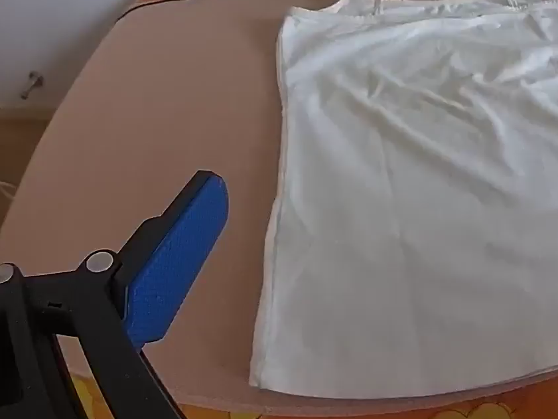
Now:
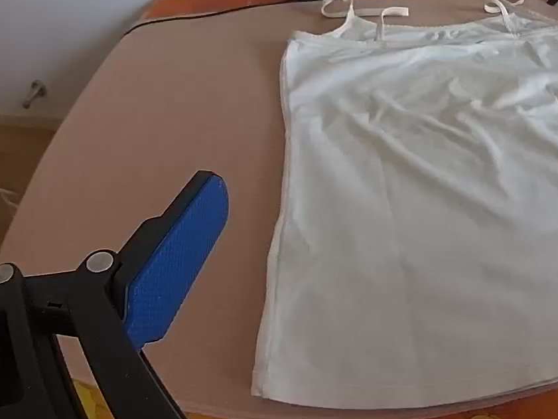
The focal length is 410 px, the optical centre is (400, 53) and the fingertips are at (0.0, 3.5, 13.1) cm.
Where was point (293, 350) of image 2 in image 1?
[290, 337]
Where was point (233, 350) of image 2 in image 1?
[229, 339]
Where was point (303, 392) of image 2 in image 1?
[302, 381]
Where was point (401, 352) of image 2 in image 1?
[403, 337]
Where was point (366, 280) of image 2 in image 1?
[365, 261]
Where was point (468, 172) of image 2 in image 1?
[470, 147]
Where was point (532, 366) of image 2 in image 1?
[539, 351]
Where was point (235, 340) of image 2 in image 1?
[231, 328]
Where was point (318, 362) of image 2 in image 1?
[316, 349]
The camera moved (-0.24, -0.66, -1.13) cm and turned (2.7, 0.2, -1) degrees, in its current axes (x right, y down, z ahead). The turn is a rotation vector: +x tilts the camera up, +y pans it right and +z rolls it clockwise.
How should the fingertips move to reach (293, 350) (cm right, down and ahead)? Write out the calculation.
In image 1: (290, 337)
Lens distortion: too large to triangulate
Depth by eye: about 19.0 cm
Right of the camera: about -6.4 cm
Down from the camera: about 17.6 cm
Offset = (right, down, depth) - fingertips = (-6.4, 17.6, 19.0) - (0.0, 3.5, 13.1) = (-6.4, 14.1, 5.9) cm
Is that point where the fingertips would close? no
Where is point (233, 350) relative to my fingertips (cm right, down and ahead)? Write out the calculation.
In image 1: (229, 339)
Lens distortion: large, but it mostly cancels out here
With the camera's turn undone = (229, 339) rotated by (-2.7, -0.2, 1) degrees = (216, 366)
Shift in x = 216 - 233 = -17 px
Pixels from centre = 216 - 400 = -184 px
Depth = (focal length * move right - pixels from centre * move ahead) / shift = (410 * (-0.24) - (-184) * (-1.13)) / (-17) = (-98.4 - 207.92) / (-17) = -306.32 / (-17) = 18.0 cm
Right of the camera: about -9.9 cm
Down from the camera: about 17.7 cm
Offset = (right, down, depth) - fingertips = (-9.9, 17.7, 18.0) - (0.0, 3.5, 13.1) = (-9.9, 14.2, 4.9) cm
Is that point where the fingertips would close? no
